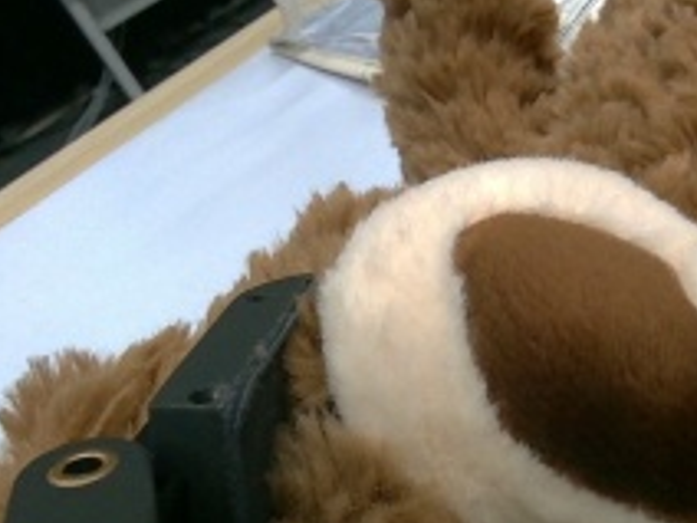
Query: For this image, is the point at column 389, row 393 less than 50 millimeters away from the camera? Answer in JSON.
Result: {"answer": false}
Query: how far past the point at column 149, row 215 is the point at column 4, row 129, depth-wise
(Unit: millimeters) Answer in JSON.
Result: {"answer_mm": 1484}
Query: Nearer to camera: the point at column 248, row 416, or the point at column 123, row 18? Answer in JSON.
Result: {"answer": "point at column 248, row 416"}
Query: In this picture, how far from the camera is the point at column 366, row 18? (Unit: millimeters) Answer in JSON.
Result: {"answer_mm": 414}
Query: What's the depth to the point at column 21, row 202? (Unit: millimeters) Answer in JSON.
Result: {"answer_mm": 441}
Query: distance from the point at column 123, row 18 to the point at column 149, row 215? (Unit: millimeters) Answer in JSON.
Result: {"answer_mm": 1517}
